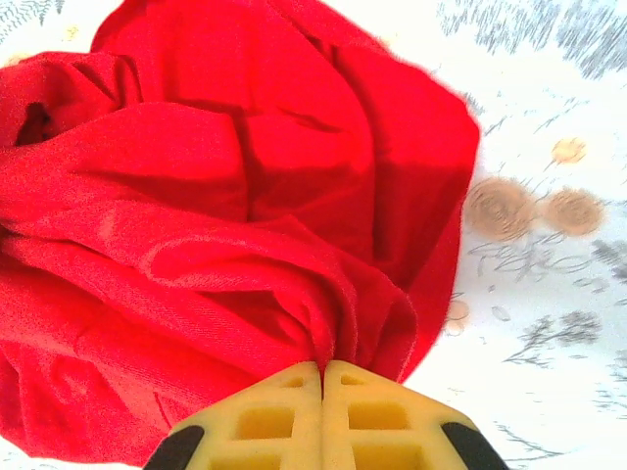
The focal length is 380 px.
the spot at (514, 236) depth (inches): 9
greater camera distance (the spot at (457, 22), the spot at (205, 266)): spot at (457, 22)
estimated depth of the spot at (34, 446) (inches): 9
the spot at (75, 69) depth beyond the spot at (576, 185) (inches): 2
